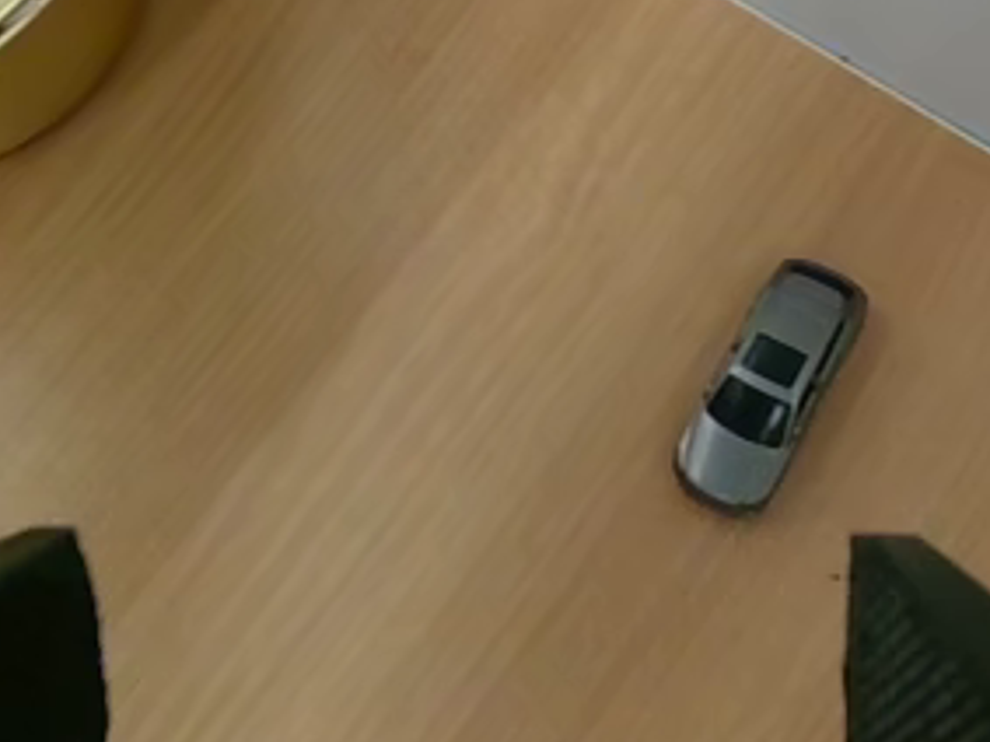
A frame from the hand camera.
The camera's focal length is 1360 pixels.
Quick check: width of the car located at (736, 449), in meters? 0.024 meters.
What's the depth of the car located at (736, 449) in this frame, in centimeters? 32.8 centimeters.
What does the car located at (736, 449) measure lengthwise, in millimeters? 64 millimeters.
